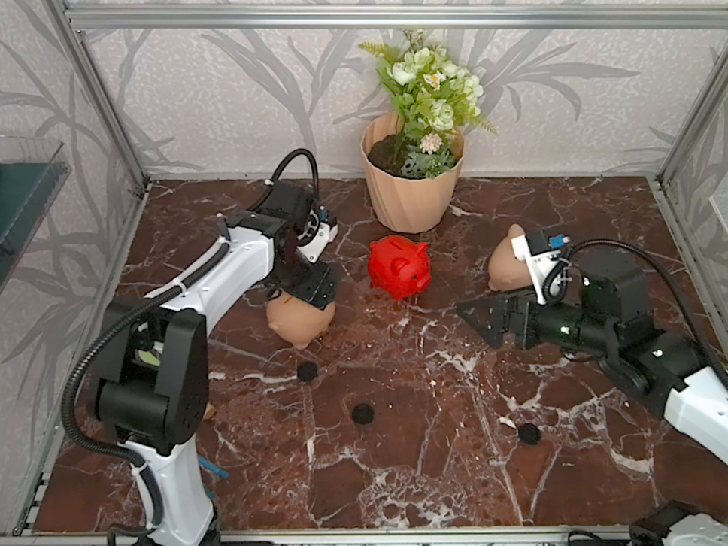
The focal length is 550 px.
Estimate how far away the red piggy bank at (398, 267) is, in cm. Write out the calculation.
Endpoints: (367, 267), (430, 267)
True span ~ 11.1 cm
Apparent span = 430 - 367 = 63 px
Depth = focal length * true span / apparent span = 550 * 11.1 / 63 = 96.9 cm
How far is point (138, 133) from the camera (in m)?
1.179
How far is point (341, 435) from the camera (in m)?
0.875
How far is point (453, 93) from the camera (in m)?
0.990
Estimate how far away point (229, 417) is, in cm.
88.9
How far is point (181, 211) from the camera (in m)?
1.174
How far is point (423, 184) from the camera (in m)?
0.994
